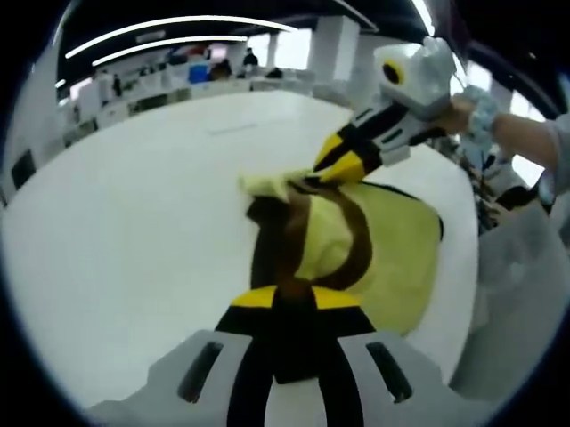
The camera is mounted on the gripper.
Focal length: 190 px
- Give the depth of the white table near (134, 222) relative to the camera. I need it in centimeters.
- 17.3 centimeters from the camera.
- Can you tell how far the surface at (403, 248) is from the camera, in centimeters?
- I'd estimate 14.4 centimeters.
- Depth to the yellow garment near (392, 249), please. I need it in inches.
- I'd estimate 5.6 inches.
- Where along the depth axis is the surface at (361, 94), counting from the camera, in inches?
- I'd say 163.6 inches.
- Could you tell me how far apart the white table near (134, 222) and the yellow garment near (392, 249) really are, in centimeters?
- 28.3 centimeters or so.
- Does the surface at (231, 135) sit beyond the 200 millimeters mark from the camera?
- Yes
